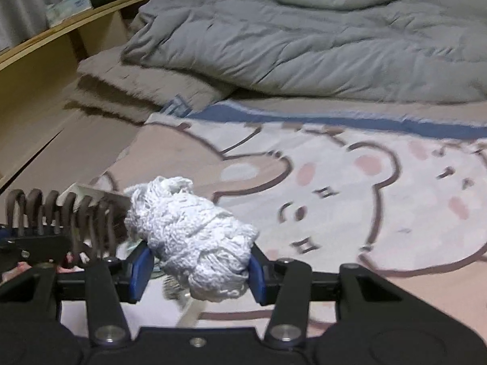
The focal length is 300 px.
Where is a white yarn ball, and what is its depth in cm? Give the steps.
Location: (201, 245)
Edge pixels: (163, 270), (212, 203)
Size in the image = sqrt((212 - 163)^2 + (270 - 203)^2) = 83 px
Real size: about 3.7 cm
Depth = focal length * real size / size in the image = 300 * 3.7 / 83 = 13.4 cm
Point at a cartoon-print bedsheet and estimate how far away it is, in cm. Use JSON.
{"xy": [422, 210], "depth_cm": 33.2}
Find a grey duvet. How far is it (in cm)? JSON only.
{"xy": [431, 40], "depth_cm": 53.5}
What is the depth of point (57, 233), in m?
0.224
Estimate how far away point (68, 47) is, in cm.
109.7
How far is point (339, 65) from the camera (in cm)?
61.2
